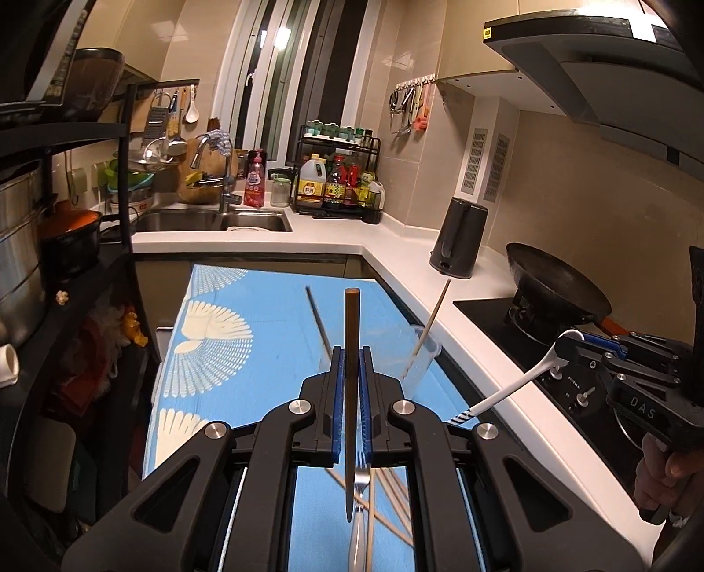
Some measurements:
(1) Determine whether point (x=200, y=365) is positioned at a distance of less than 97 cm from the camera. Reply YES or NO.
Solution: YES
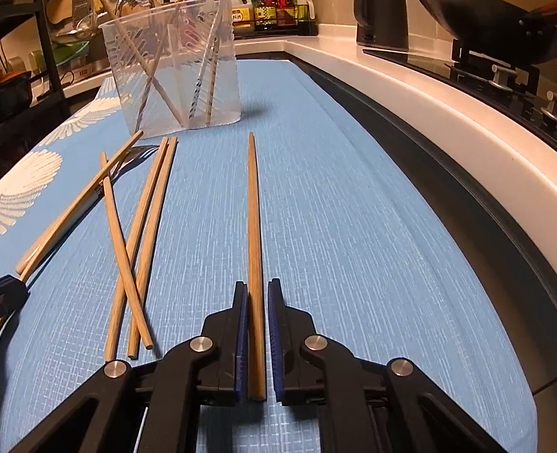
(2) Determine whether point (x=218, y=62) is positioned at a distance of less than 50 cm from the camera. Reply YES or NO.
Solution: YES
